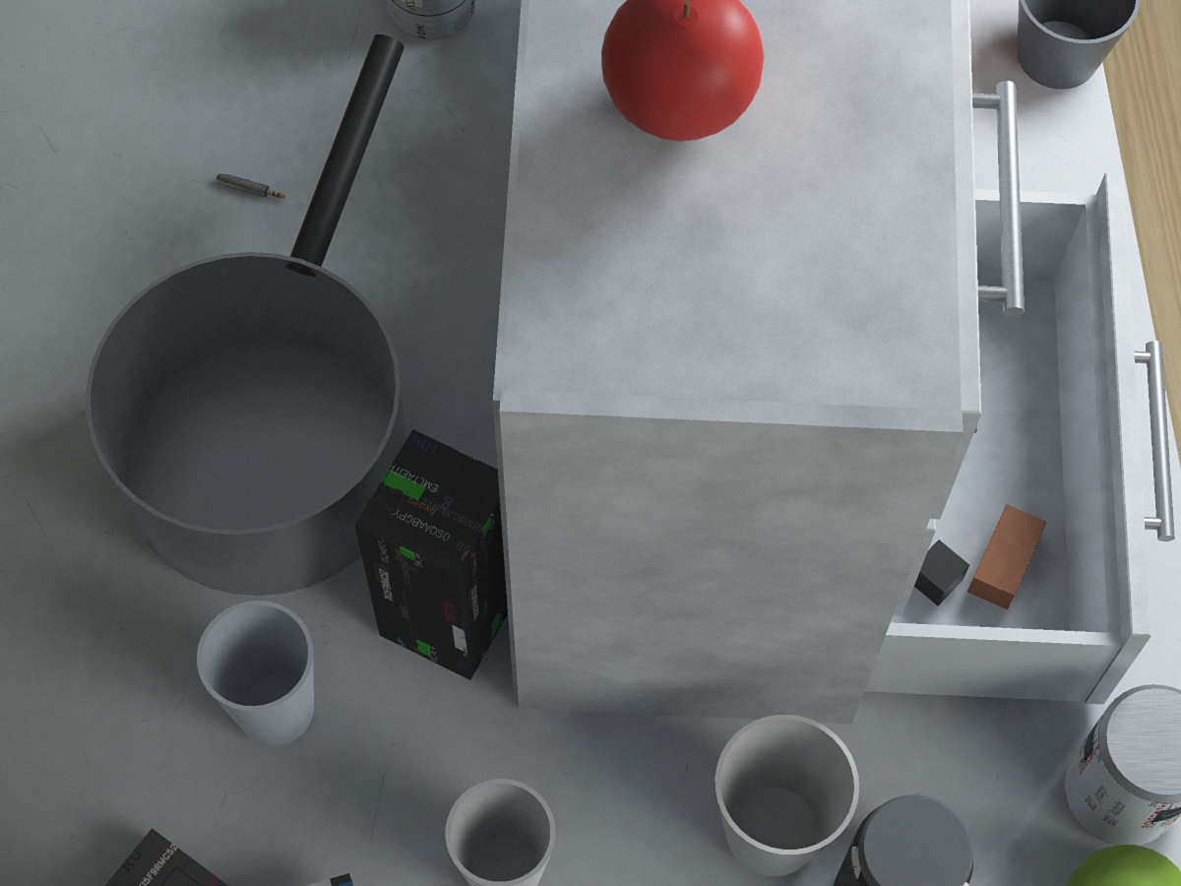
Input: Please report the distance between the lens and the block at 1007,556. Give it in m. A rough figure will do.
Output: 1.5 meters
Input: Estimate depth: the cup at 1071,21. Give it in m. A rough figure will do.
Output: 1.7 meters
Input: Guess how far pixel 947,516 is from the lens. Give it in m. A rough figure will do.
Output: 1.5 meters
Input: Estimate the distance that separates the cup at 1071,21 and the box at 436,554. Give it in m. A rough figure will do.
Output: 0.7 meters
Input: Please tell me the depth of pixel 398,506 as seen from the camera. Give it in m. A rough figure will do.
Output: 1.3 meters
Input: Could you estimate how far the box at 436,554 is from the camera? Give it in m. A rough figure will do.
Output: 1.3 meters
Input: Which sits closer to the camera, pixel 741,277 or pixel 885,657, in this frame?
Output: pixel 741,277
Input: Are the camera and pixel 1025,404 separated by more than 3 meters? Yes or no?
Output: no
